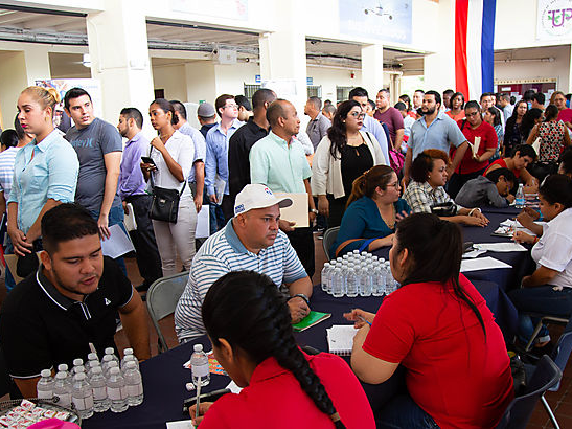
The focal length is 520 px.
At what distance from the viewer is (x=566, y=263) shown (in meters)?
3.05

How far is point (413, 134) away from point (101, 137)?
12.5ft

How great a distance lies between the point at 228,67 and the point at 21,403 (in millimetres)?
14900

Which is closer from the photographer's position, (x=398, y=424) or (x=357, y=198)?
(x=398, y=424)

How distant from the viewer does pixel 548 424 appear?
8.78 feet

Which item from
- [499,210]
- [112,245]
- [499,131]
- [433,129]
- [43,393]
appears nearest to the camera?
[43,393]

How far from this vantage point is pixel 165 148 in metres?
4.39

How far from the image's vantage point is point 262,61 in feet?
31.5

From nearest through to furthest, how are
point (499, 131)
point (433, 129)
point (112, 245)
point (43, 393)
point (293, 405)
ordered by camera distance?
1. point (293, 405)
2. point (43, 393)
3. point (112, 245)
4. point (433, 129)
5. point (499, 131)

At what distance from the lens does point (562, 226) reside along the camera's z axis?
306 centimetres

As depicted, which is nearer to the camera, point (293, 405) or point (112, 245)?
point (293, 405)

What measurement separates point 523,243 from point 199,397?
2860mm

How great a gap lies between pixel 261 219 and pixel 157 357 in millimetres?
736

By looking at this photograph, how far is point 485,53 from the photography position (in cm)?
1246

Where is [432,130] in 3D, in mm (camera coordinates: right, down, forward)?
(1640, -943, 5852)

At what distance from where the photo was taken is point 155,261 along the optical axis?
472cm

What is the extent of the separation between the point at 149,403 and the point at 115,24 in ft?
20.0

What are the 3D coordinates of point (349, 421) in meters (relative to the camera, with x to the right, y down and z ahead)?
(0.16, 0.51, 1.29)

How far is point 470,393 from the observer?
5.74 feet

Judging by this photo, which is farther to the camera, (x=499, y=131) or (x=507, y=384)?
(x=499, y=131)

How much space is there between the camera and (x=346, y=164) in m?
4.67

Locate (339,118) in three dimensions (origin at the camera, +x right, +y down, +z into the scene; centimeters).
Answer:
(48, -85, 467)

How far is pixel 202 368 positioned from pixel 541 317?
91.5 inches
